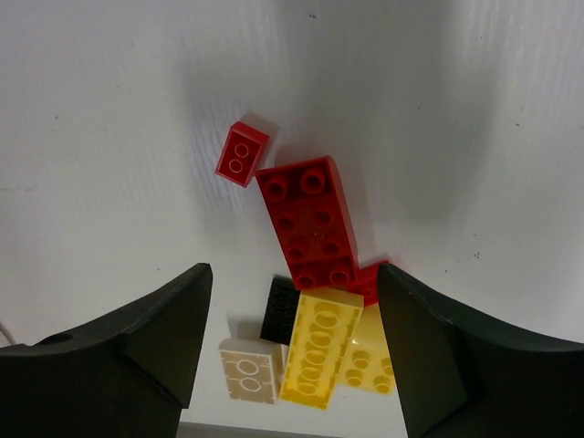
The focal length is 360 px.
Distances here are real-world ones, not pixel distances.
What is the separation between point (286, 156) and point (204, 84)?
47 mm

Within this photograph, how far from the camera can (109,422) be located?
0.236 ft

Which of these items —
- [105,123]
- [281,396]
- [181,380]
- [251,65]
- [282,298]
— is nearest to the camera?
[181,380]

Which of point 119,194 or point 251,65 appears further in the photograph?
point 119,194

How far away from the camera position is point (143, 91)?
0.523 ft

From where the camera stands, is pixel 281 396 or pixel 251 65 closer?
pixel 251 65

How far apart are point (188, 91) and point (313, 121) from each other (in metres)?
0.06

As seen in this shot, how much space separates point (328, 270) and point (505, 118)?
0.10 metres

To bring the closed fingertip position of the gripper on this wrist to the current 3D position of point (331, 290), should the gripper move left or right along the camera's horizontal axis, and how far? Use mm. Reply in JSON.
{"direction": "right", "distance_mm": 19}

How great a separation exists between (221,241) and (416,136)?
0.365 ft

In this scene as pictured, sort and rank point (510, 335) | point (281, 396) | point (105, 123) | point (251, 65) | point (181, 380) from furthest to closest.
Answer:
point (281, 396) > point (105, 123) > point (251, 65) > point (181, 380) > point (510, 335)

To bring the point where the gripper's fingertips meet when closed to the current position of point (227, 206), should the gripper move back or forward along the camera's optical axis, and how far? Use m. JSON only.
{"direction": "forward", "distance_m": 0.034}

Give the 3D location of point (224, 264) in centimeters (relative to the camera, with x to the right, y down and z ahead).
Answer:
(-4.1, 2.3, 20.2)

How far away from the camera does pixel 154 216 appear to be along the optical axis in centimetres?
19.3

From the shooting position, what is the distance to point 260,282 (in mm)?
204

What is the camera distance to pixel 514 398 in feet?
0.19

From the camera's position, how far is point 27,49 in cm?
15.9

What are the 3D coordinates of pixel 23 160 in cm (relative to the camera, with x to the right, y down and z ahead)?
(-14.7, -3.4, 18.9)

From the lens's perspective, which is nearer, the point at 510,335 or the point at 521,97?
the point at 510,335

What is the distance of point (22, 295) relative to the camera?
24.7 cm

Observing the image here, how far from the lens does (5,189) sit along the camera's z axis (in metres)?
0.20

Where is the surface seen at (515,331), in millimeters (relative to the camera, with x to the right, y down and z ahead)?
(49, 24, 80)

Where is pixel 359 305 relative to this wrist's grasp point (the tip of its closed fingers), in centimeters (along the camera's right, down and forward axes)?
(3.3, 1.9, 2.8)

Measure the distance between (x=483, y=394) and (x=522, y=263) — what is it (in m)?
0.12

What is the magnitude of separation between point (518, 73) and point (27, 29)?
202 millimetres

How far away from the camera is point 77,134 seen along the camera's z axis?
0.18 meters

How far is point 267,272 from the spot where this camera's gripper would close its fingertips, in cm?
5.3
